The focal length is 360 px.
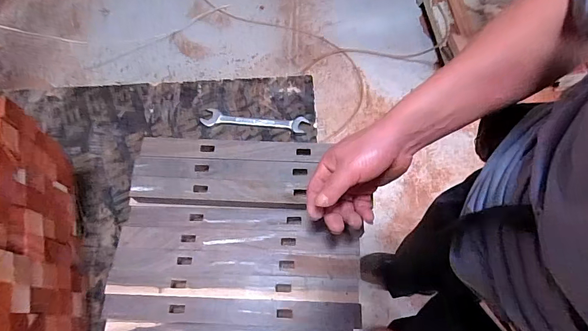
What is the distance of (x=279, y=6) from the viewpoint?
66.04 inches

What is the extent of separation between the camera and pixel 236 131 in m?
0.613

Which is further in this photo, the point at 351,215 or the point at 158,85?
the point at 158,85

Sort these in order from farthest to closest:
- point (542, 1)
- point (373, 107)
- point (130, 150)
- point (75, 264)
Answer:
1. point (373, 107)
2. point (130, 150)
3. point (75, 264)
4. point (542, 1)

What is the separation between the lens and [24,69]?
4.806ft

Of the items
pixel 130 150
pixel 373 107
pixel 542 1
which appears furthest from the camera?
pixel 373 107

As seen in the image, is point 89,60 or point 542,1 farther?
point 89,60

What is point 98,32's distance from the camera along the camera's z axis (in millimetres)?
1595

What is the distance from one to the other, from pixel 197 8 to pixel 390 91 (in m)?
0.964

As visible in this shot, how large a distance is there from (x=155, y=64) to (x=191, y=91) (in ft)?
3.214

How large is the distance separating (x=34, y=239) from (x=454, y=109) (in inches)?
19.42

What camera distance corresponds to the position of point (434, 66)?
1.512 m

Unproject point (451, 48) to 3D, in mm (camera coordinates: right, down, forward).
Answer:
(624, -463, 1410)

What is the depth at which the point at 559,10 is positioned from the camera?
331mm

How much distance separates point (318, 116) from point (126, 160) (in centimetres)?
94.3

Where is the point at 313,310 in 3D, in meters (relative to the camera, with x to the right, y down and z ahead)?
(0.024, 0.182, 0.448)

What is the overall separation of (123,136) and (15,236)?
26.2cm

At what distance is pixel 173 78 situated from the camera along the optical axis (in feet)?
4.887

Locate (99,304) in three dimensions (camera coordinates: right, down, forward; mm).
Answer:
(-280, 199, 512)

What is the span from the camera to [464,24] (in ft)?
4.765

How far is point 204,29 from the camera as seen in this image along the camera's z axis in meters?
1.600

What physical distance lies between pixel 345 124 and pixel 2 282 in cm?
121.7

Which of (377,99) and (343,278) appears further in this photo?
(377,99)
